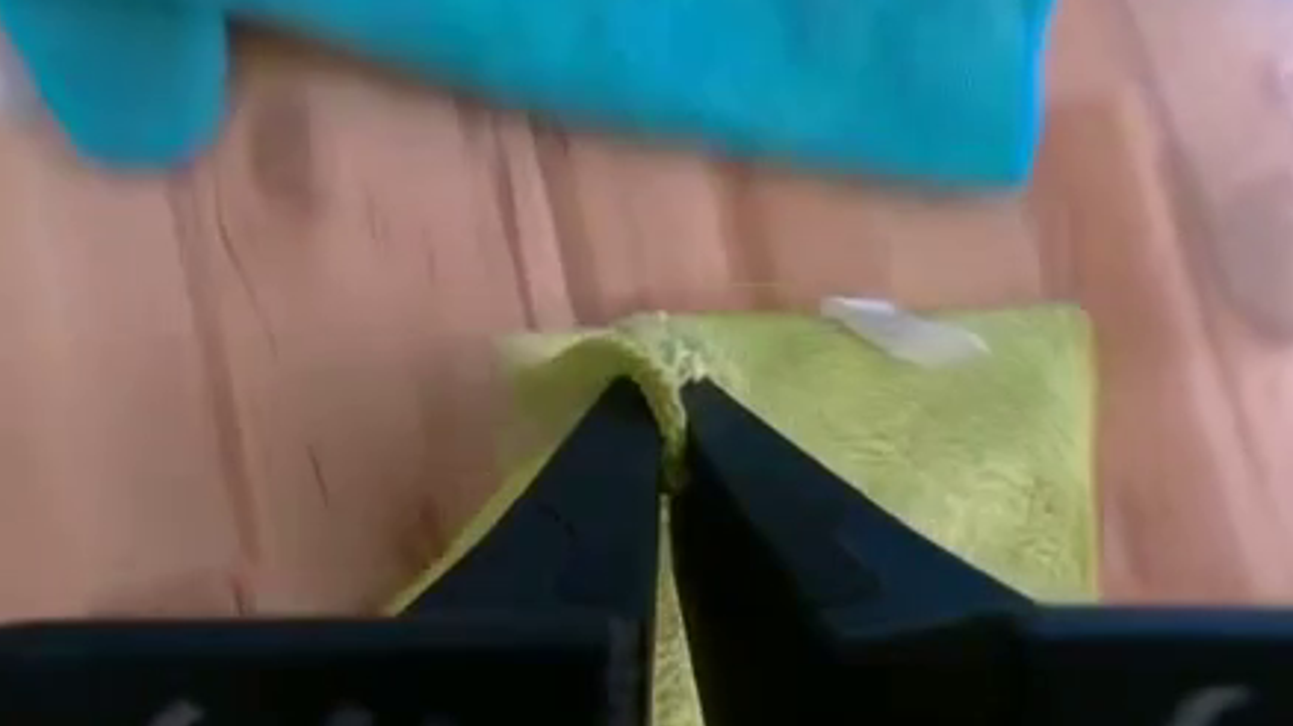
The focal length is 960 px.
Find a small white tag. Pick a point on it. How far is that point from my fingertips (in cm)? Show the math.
Where the fingertips would meet: at (661, 417), depth: about 10.9 cm
Small white tag: at (890, 334), depth: about 25.2 cm
Ahead = object depth - fingertip depth = 25.2 - 10.9 = 14.3 cm
Right of the fingertips: about 7.4 cm
Down from the fingertips: about 0.3 cm
Straight-line distance = sqrt(ahead^2 + right^2 + down^2) = sqrt(14.3^2 + 7.4^2 + 0.3^2) = 16.1 cm
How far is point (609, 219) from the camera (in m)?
0.255
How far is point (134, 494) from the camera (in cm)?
23.1
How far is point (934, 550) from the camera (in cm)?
6.6
